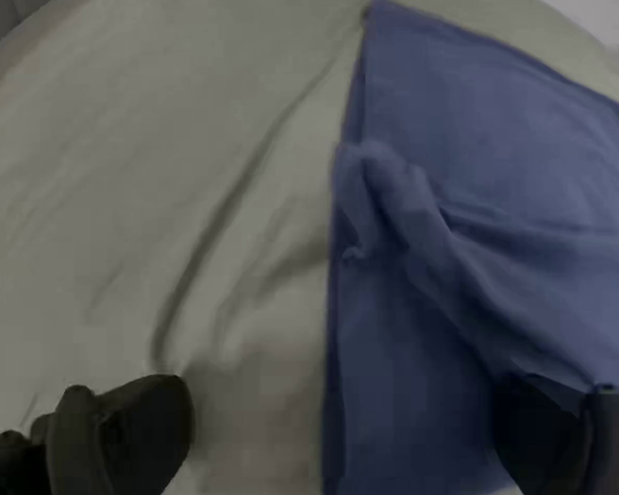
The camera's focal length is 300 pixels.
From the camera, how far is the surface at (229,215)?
105 mm
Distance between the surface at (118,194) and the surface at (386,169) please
110 mm
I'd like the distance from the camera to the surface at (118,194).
106 mm
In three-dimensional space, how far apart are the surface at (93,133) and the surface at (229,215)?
93 mm
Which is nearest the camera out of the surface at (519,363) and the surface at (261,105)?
the surface at (519,363)
